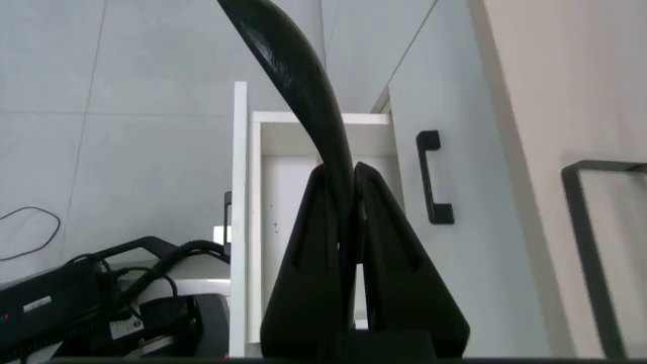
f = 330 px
Of the pair the black spoon at (288, 70) and the spot at pixel (460, 22), the one farther out is the spot at pixel (460, 22).
The camera is separated from the spot at pixel (102, 39) by 106.3 centimetres.
In camera coordinates, the spot at pixel (549, 14) has a depth of 25.9 centimetres.
The estimated depth of the spot at pixel (27, 33) from the camera is 105.2 centimetres.
The estimated depth of the spot at pixel (364, 101) from the camera is 63.5 centimetres.
In the real scene, the black spoon at (288, 70) and the spot at pixel (27, 33) are separated by 141.2 centimetres, point to point.
Seen from the camera, of the spot at pixel (69, 205) and the spot at pixel (559, 169) the further one is the spot at pixel (69, 205).
